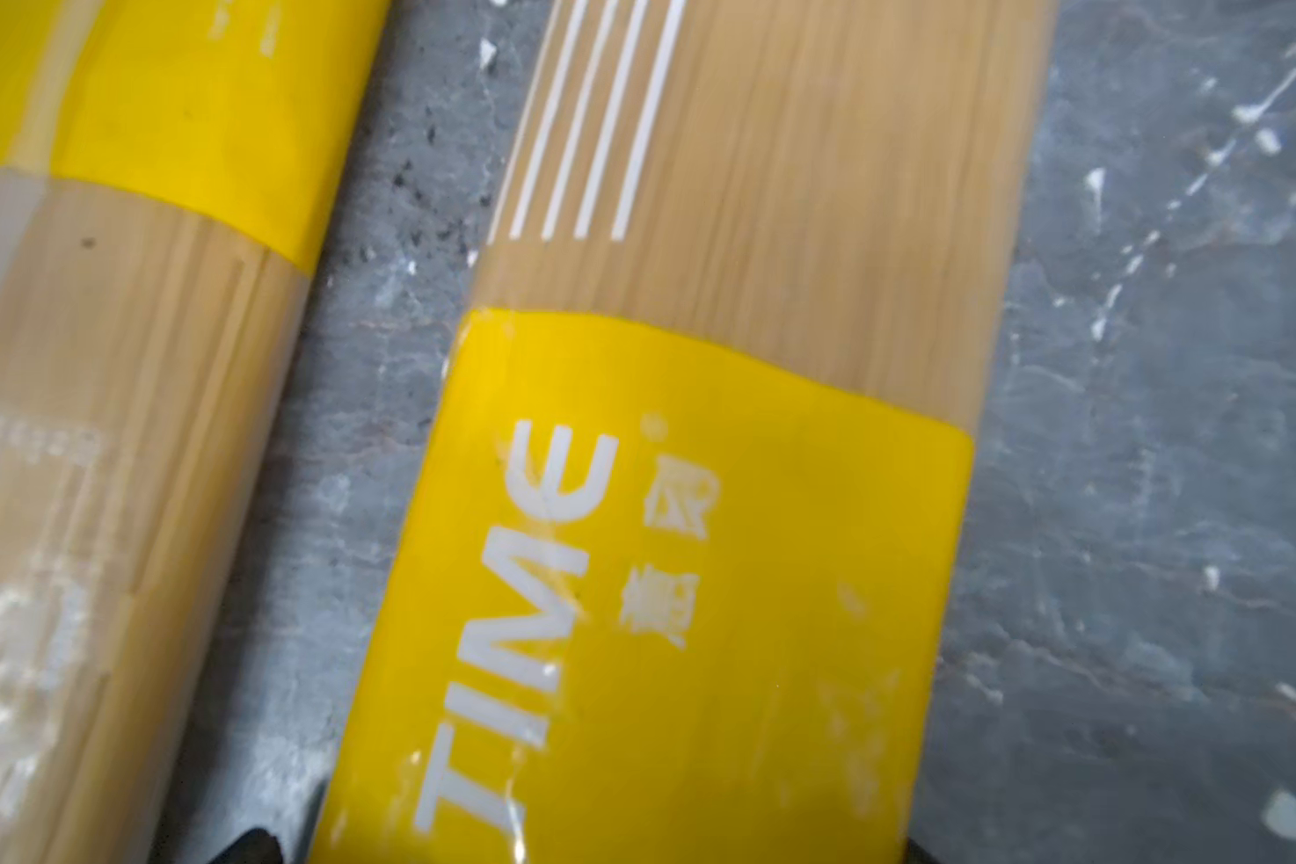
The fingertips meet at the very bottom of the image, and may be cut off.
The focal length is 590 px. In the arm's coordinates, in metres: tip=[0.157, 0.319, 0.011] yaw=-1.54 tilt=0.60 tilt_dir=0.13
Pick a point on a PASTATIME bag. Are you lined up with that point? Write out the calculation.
PASTATIME bag: pixel (680, 586)
Spot straight below the gripper: (569, 857)
Gap right in the image: about 0.016 m
Gap up in the image: about 0.040 m
Image right, in the arm's axes = (cos(yaw), sin(yaw)) = (cos(-1.54), sin(-1.54)) = (0.031, -1.000)
Image up, in the arm's axes = (-sin(yaw), cos(yaw)) = (1.000, 0.031)
Move = gap right * image right + gap up * image up = 0.016 * (0.031, -1.000) + 0.040 * (1.000, 0.031) = (0.040, -0.015) m
Goal = tip + move = (0.157, 0.319) + (0.040, -0.015) = (0.197, 0.304) m
Distance to move = sqrt(0.040^2 + (-0.015)^2) = 0.043 m
Lined up (within 0.02 m)? 0.043 >= 0.02, so no
